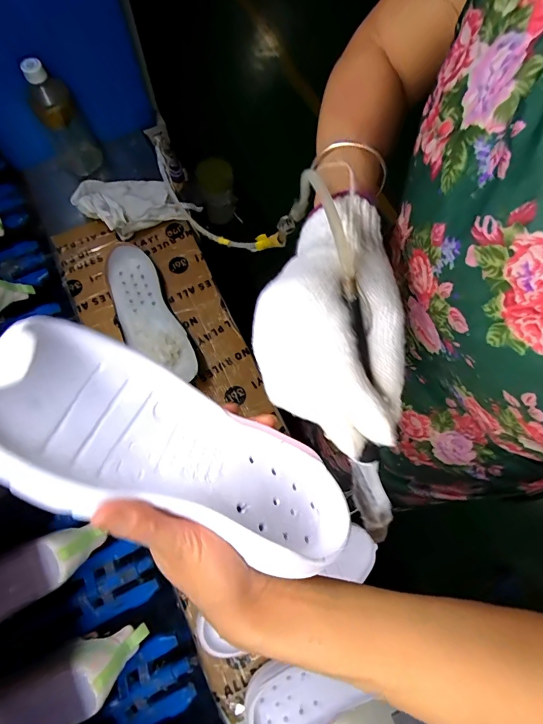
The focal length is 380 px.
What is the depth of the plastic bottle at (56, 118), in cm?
63.6
